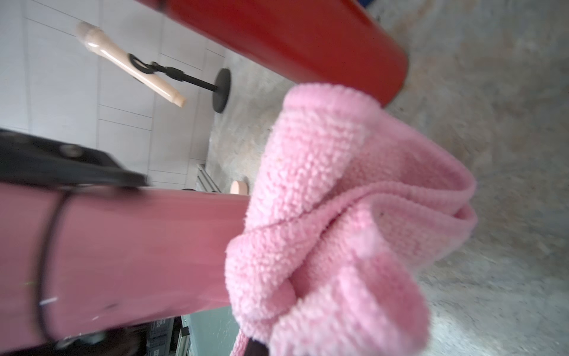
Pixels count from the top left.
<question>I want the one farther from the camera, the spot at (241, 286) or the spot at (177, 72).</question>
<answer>The spot at (177, 72).</answer>
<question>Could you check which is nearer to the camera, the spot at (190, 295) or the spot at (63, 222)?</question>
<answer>The spot at (63, 222).</answer>
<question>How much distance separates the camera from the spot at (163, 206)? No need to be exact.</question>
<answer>115 mm.</answer>
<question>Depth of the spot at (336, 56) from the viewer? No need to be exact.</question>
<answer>149 mm.</answer>
